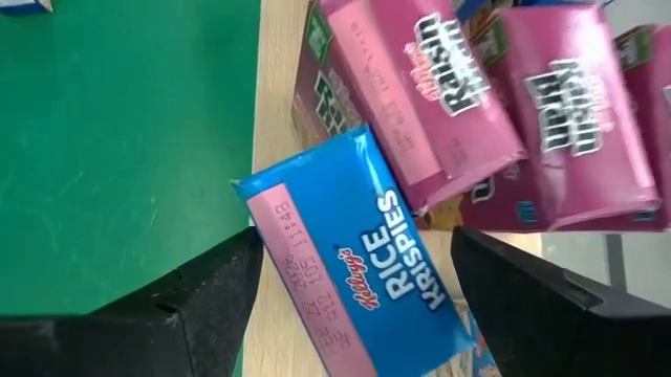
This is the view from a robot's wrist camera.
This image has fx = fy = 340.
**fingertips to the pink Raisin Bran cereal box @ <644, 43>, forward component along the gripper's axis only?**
roughly 3.3 centimeters

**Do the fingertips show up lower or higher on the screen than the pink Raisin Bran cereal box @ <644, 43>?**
lower

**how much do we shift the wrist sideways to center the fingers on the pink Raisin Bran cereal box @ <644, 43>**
right by 9.8 centimeters

